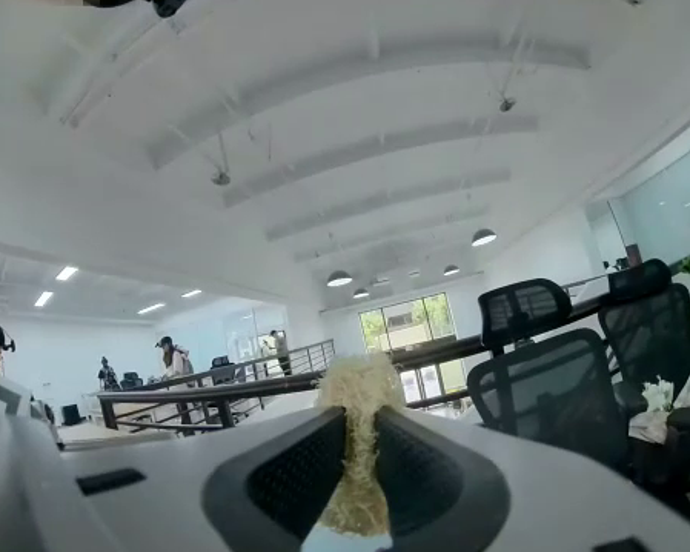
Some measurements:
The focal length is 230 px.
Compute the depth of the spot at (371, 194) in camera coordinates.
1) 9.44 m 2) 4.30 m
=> 2) 4.30 m
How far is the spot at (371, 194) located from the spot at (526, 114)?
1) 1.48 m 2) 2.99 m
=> 2) 2.99 m
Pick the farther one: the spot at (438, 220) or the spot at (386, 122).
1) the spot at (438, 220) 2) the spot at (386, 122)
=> 1) the spot at (438, 220)
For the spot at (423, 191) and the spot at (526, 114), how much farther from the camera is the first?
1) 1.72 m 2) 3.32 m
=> 1) 1.72 m
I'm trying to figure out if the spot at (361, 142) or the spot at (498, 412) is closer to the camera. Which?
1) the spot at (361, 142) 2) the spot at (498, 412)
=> 2) the spot at (498, 412)
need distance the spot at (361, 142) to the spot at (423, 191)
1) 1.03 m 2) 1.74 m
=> 2) 1.74 m
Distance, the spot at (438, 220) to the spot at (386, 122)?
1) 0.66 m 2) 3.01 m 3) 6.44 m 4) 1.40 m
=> 2) 3.01 m
